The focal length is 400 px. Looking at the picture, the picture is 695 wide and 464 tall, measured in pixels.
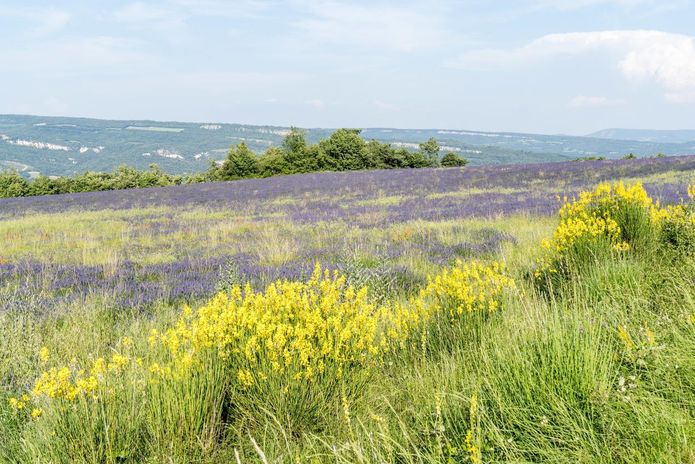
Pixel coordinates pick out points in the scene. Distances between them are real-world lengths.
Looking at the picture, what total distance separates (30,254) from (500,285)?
10.3m

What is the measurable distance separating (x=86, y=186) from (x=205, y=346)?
193ft

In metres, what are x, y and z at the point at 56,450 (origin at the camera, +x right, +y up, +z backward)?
(-1.48, -1.11, -2.05)

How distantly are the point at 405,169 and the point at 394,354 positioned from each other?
1349 inches

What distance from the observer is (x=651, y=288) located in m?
3.56

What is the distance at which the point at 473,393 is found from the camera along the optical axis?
2028 mm

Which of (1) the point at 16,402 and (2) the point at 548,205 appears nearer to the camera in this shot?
(1) the point at 16,402

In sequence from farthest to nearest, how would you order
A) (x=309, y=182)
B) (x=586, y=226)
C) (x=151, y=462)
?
1. (x=309, y=182)
2. (x=586, y=226)
3. (x=151, y=462)

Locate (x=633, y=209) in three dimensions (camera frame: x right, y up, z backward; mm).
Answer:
(3696, 297, -5231)

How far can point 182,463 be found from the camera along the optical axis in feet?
6.94

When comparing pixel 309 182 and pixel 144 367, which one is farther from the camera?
pixel 309 182

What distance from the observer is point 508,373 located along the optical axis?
215 centimetres

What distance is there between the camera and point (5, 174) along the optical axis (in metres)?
53.2

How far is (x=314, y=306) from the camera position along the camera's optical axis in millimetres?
3009

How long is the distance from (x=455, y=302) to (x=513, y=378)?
1415mm

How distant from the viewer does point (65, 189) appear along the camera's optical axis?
50.8 metres

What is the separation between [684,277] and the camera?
11.3 ft

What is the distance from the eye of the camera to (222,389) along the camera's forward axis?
8.28 feet

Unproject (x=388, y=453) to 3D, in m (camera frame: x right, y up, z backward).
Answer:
(0.20, -1.08, -1.97)

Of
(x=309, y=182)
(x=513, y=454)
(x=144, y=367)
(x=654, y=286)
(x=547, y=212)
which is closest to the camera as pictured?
(x=513, y=454)

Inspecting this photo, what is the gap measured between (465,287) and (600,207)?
368 centimetres

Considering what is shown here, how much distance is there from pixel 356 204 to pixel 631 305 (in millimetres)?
14636
